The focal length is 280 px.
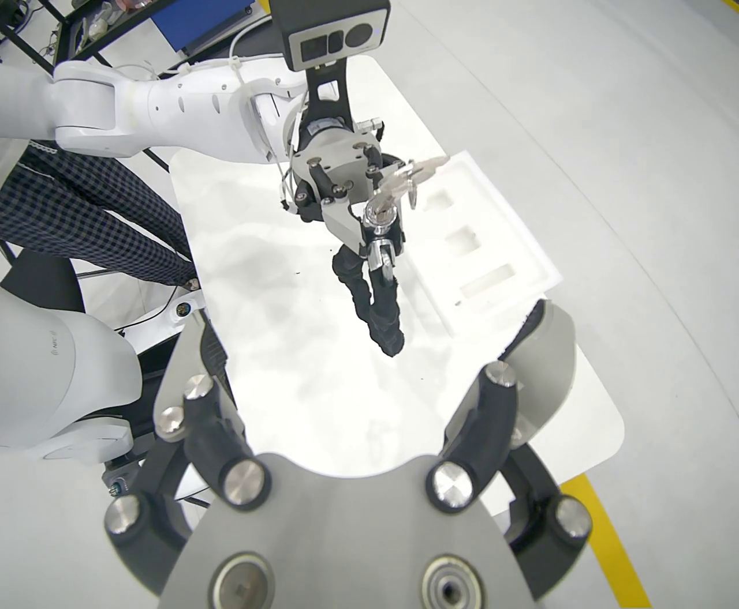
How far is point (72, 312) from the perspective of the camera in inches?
17.88

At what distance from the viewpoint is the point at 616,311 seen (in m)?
0.993

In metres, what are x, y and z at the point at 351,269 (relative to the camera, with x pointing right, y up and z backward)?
(-0.009, 0.020, -0.243)

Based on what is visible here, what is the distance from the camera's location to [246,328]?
556 mm

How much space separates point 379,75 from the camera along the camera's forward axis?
0.658 meters

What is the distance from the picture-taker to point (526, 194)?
1.158 meters

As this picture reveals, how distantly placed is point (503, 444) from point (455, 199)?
0.515 metres

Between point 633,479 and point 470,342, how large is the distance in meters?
1.016

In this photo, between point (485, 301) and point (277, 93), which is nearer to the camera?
point (277, 93)

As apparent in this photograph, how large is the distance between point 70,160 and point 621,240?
1846mm

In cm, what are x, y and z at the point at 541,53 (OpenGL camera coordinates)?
(92.7, 122.6, -129.9)

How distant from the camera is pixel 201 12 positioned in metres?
1.432

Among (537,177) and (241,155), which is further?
(537,177)

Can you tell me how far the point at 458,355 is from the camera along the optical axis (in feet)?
1.588

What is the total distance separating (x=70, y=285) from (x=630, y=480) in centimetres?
199.6

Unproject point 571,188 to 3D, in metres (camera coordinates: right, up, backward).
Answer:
(0.904, 0.444, -1.128)

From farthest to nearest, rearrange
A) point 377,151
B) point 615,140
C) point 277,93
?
1. point 615,140
2. point 277,93
3. point 377,151

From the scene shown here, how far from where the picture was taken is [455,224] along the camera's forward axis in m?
0.504

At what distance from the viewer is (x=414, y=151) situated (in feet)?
1.941

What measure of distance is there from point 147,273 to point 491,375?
1222 millimetres

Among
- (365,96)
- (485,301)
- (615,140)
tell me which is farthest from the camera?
(615,140)

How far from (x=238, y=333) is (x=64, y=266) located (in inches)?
31.57

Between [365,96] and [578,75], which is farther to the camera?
[578,75]
